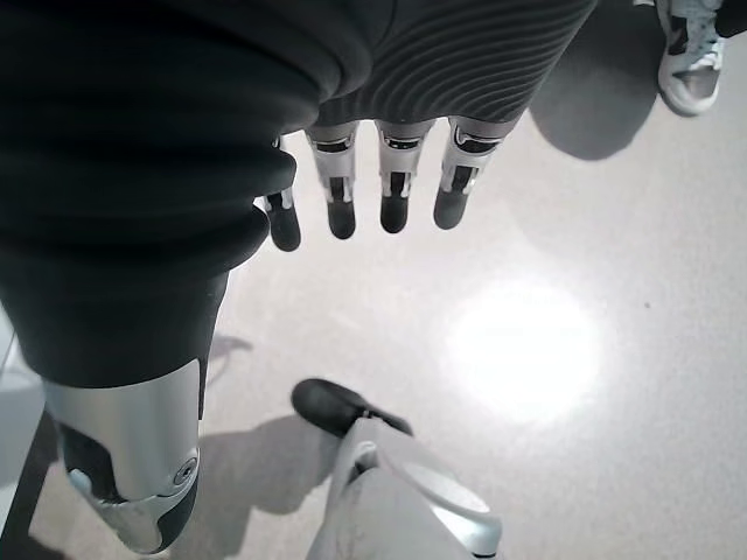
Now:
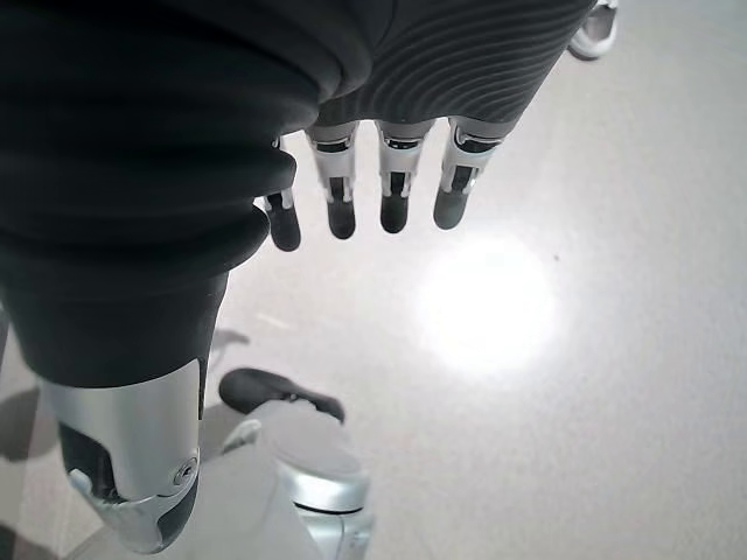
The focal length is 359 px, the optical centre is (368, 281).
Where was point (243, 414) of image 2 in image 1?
[312, 422]
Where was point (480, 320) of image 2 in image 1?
[562, 359]
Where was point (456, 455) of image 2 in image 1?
[527, 499]
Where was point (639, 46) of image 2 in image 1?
[738, 106]
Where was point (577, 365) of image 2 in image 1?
[663, 421]
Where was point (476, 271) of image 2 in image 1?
[561, 308]
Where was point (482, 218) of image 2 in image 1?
[570, 257]
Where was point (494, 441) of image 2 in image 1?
[569, 490]
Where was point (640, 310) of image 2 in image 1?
[734, 371]
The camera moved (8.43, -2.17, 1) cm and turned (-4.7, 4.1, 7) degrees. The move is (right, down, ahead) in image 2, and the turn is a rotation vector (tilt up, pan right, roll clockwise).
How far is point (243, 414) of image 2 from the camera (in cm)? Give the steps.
In image 1: (312, 422)
Lens distortion: small
Without the rotation = (312, 422) rotated by (4.7, -4.1, -7) degrees = (303, 398)
Disparity in x = 303 - 243 = 60 px
Pixels from centre = 303 - 368 = -65 px
Depth = (focal length · move right - pixels from centre · move ahead) / disparity = (359 · 8.43 - (-65) · 1) / 60 = (3026.37 - (-65)) / 60 = 3091.37 / 60 = 51.5 cm
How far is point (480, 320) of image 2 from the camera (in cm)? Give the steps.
In image 1: (562, 359)
Lens distortion: small
Without the rotation = (562, 359) rotated by (4.7, -4.1, -7) degrees = (534, 305)
Disparity in x = 534 - 480 = 54 px
Pixels from centre = 534 - 368 = 166 px
Depth = (focal length · move right - pixels from centre · move ahead) / disparity = (359 · 8.43 - 166 · 1) / 54 = (3026.37 - 166) / 54 = 2860.37 / 54 = 53.0 cm
